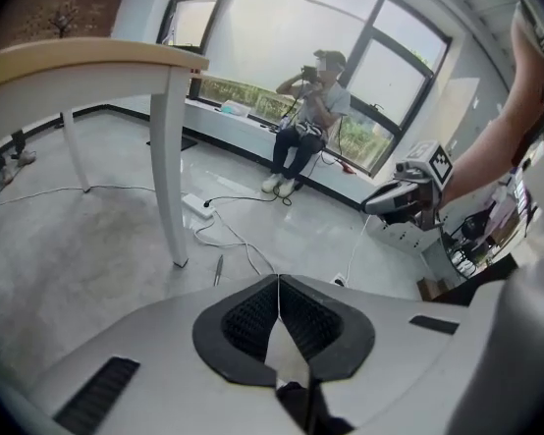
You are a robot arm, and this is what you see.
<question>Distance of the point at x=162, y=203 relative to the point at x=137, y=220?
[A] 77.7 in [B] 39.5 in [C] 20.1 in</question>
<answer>C</answer>
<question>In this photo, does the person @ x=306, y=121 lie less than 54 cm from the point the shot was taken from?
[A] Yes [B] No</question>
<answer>B</answer>
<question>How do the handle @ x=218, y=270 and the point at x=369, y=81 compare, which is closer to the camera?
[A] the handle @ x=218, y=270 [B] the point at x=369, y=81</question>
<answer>A</answer>
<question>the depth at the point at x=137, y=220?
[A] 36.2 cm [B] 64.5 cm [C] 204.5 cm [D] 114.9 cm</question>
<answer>B</answer>
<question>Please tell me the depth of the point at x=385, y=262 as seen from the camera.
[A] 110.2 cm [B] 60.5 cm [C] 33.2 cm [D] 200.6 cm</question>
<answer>A</answer>
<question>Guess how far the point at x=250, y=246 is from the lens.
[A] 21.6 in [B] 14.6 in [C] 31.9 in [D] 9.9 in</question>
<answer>C</answer>
